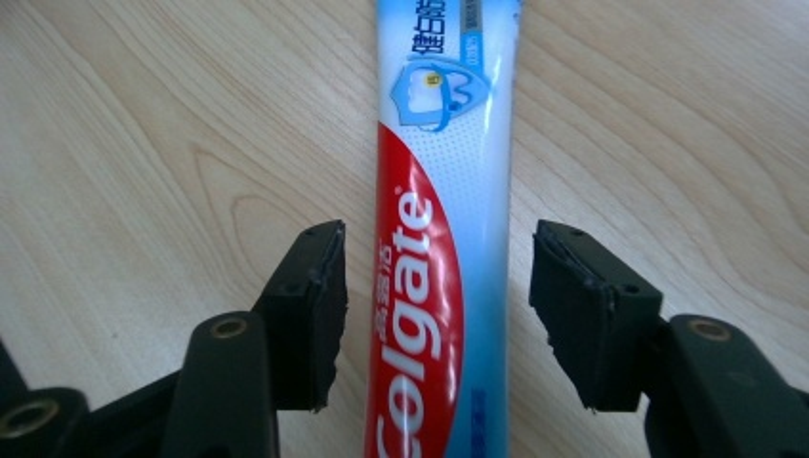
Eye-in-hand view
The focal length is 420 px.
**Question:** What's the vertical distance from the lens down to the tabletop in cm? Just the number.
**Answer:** 14.0

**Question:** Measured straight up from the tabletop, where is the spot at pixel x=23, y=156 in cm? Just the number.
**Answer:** 0.0

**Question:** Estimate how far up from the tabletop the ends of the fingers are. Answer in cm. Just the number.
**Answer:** 3.0

